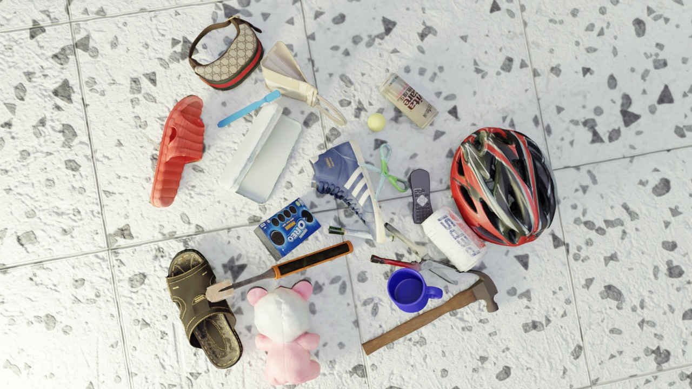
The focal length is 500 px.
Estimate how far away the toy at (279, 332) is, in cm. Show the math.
Opposite edges: (279, 286), (293, 384)
True span parallel to the image plane ≈ 20.8 cm
Span in the image = √((293 - 279)² + (384 - 286)²) = 99 px
Depth = focal length × true span / span in the image = 500 × 20.8 / 99 = 105.1 cm
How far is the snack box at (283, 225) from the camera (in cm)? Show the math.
Opposite edges: (264, 245), (309, 210)
True span parallel to the image plane ≈ 11.9 cm
Span in the image = √((309 - 264)² + (245 - 210)²) = 57 px
Depth = focal length × true span / span in the image = 500 × 11.9 / 57 = 104.4 cm
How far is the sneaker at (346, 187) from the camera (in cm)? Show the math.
Opposite edges: (345, 141), (378, 242)
True span parallel to the image plane ≈ 22.6 cm
Span in the image = √((378 - 345)² + (242 - 141)²) = 106 px
Depth = focal length × true span / span in the image = 500 × 22.6 / 106 = 106.6 cm
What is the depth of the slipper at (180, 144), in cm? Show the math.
Opposite edges: (190, 95), (169, 205)
True span parallel to the image plane ≈ 23.5 cm
Span in the image = √((190 - 169)² + (205 - 95)²) = 112 px
Depth = focal length × true span / span in the image = 500 × 23.5 / 112 = 104.9 cm
